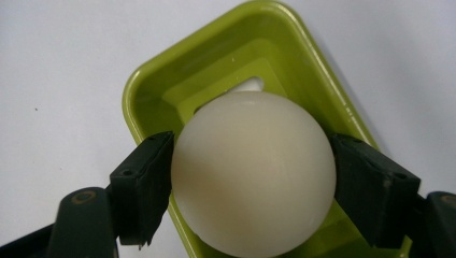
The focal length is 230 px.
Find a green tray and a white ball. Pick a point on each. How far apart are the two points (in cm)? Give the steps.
Green tray: pixel (255, 43), depth: about 12.0 cm
White ball: pixel (254, 169), depth: about 7.2 cm
Offset in the image plane: about 5.7 cm
Depth offset = 12.0 - 7.2 = 4.8 cm
Total distance = sqrt(offset in the image plane^2 + depth offset^2) = sqrt(5.7^2 + 4.8^2) = 7.5 cm
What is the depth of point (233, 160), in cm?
7.3
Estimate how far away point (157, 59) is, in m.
0.108
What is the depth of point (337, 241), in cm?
11.2
